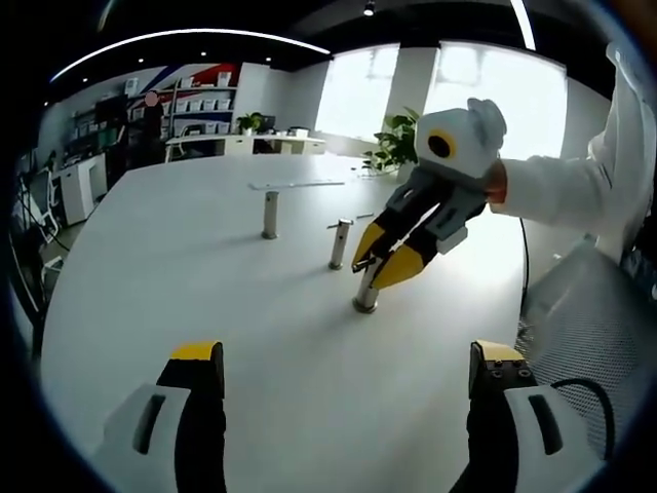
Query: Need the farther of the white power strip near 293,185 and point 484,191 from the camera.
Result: The white power strip near 293,185, it's more distant.
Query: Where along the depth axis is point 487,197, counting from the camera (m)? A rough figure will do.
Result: The camera is 0.17 meters from point 487,197.
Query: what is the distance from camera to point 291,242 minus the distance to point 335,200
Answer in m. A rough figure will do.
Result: I'd say -0.20 meters.
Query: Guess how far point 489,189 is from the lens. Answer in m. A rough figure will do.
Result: Close to 0.17 meters.
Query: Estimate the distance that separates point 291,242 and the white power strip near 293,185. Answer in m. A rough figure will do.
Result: My estimate is 0.30 meters.
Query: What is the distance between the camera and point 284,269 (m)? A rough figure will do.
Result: It's roughly 0.24 meters from the lens.
